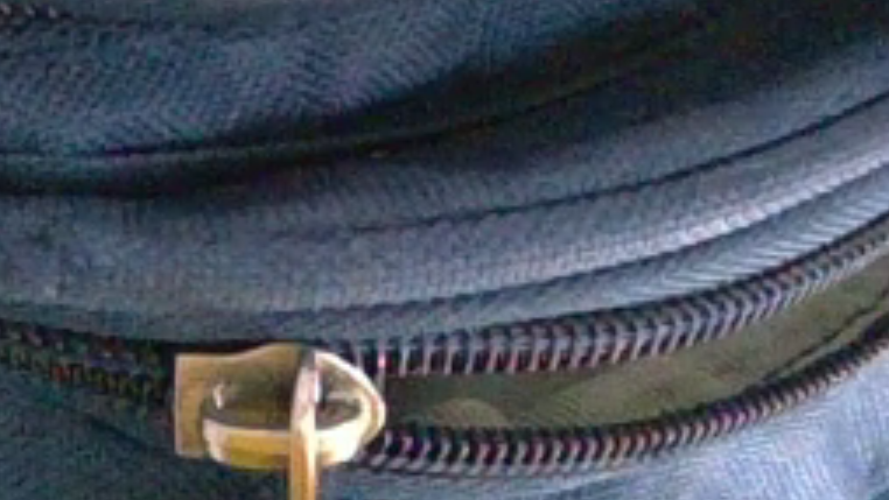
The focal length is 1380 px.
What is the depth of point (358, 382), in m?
0.09
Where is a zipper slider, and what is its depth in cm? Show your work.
Pixel: (295, 410)
Edge pixels: (177, 363), (342, 463)
Size in pixels = √((342 - 177)² + (463 - 363)²) = 193 px
Real size ≈ 1.2 cm
Distance = focal length · real size / size in pixels = 1380 · 1.2 / 193 = 8.6 cm
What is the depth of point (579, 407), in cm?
10.6
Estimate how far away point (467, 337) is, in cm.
9.3
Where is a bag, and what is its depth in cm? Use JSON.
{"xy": [659, 166], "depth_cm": 10.0}
